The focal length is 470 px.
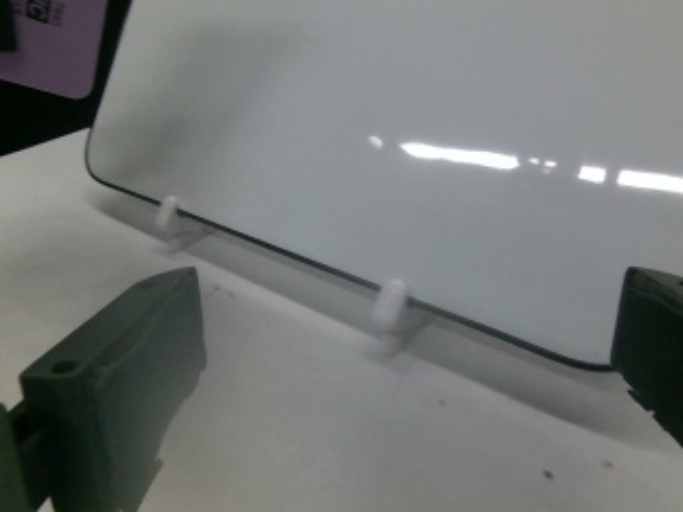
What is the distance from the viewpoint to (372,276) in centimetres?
21.3

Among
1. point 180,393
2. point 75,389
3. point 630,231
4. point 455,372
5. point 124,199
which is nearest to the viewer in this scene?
point 75,389

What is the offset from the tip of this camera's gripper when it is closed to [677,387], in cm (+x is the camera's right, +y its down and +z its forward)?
(4.3, 1.6, -3.5)

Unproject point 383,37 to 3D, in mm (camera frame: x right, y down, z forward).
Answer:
(21, -108, 227)

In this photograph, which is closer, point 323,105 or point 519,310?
point 519,310

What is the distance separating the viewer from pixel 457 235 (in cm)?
19.4

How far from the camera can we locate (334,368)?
0.691 feet

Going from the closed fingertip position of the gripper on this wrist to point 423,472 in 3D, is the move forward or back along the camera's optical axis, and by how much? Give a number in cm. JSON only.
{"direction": "forward", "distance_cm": 5.4}

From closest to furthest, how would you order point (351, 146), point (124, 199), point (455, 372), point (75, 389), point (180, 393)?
1. point (75, 389)
2. point (180, 393)
3. point (455, 372)
4. point (351, 146)
5. point (124, 199)

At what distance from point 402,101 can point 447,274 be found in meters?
0.085

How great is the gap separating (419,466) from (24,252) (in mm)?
303

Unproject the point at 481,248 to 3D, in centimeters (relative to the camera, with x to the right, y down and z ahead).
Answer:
(5.8, -0.3, 18.8)

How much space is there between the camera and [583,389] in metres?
0.185

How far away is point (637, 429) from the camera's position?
6.61 inches

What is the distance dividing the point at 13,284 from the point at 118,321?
10.98 inches

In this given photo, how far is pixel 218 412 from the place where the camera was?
0.650 ft

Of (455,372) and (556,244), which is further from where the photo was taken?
(455,372)

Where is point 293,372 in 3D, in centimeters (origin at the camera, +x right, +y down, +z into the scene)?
(-2.1, 5.3, 21.1)

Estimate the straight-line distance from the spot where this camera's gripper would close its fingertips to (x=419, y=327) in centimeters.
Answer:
11.4

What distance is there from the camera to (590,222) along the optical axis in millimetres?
168

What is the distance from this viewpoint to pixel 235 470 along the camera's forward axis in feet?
0.576

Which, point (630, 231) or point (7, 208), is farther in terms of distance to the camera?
point (7, 208)

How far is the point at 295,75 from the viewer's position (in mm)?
254

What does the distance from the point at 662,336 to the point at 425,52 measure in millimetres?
174

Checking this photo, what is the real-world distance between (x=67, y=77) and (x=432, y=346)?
0.214 m

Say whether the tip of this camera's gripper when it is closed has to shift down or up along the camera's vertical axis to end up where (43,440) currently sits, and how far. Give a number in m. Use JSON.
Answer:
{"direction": "down", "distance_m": 0.018}

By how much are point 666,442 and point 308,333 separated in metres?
0.154
